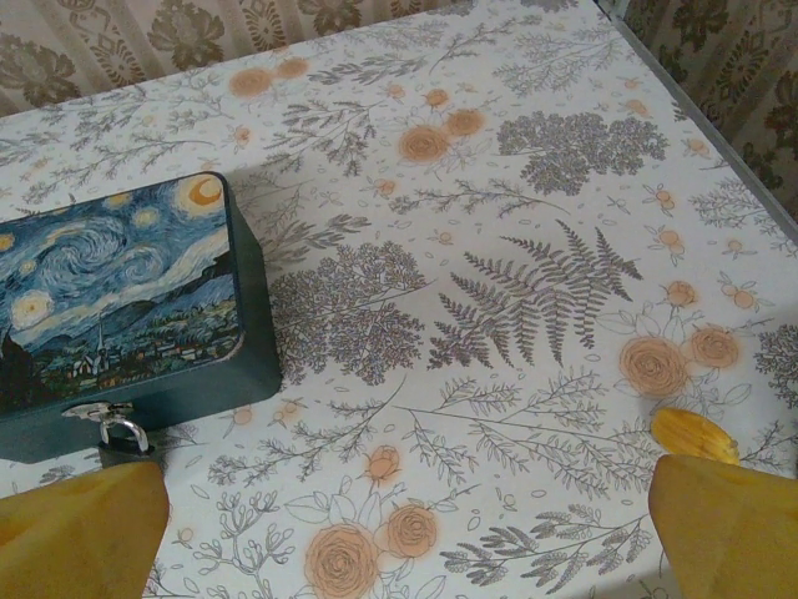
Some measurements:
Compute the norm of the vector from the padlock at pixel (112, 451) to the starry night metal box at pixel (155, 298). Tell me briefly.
Best guess: 89 mm.
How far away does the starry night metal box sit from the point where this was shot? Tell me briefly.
Somewhere near 258 mm.
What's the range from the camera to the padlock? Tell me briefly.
About 267 mm.
